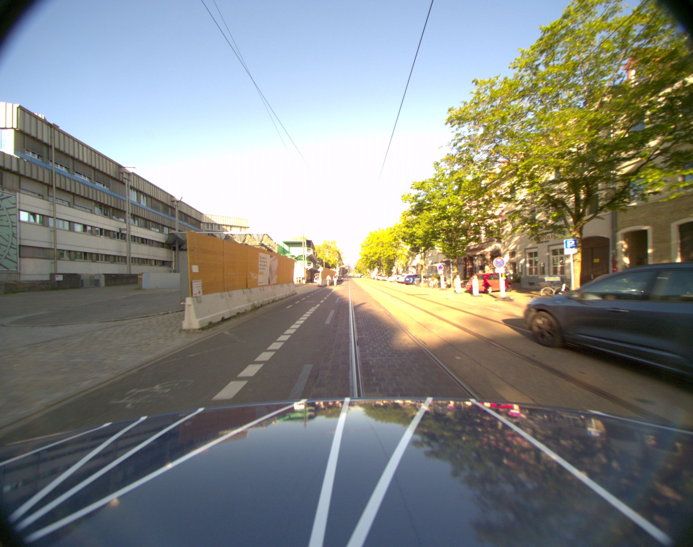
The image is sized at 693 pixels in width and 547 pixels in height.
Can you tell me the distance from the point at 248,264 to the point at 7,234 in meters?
24.1

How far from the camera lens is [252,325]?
28.9 feet

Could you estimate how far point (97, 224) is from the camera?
27.8 metres

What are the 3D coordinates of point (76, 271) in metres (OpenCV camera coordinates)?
(-28.04, -0.49, 25.13)

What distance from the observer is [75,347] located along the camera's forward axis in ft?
19.5

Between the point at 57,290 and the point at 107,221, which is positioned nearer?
the point at 57,290

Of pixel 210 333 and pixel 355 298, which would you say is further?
pixel 355 298

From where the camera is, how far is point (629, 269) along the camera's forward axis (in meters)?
13.5

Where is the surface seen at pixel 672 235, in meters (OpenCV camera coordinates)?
(15.07, -1.89, 11.29)

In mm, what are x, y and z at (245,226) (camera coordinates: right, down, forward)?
(-25674, -12443, 61240)

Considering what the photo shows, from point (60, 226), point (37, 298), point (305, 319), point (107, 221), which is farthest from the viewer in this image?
point (107, 221)

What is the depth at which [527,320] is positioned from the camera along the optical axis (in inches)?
348

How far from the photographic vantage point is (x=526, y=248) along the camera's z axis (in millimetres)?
20628

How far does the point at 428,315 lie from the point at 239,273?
8.30m

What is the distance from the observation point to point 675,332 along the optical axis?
2.93m

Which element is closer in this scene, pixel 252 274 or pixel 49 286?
pixel 252 274

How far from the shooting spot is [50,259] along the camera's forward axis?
22.9 m

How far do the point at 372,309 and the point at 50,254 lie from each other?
31373mm

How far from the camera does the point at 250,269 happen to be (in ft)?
38.0

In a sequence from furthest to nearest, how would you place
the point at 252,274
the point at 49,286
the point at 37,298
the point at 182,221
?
the point at 182,221, the point at 49,286, the point at 37,298, the point at 252,274

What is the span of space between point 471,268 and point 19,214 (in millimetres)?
44113

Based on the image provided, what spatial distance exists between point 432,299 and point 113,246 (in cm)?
3748

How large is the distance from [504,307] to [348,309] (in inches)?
333
